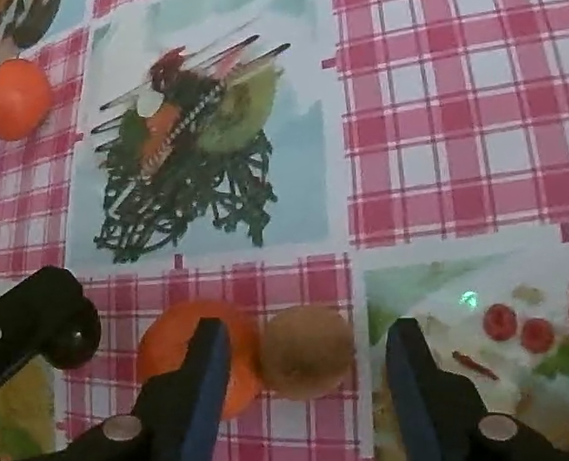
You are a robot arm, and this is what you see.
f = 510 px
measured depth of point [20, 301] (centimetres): 13.5
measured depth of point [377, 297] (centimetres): 13.7
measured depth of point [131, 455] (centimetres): 7.4
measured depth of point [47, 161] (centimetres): 21.2
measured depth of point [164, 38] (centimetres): 19.2
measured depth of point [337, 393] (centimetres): 13.7
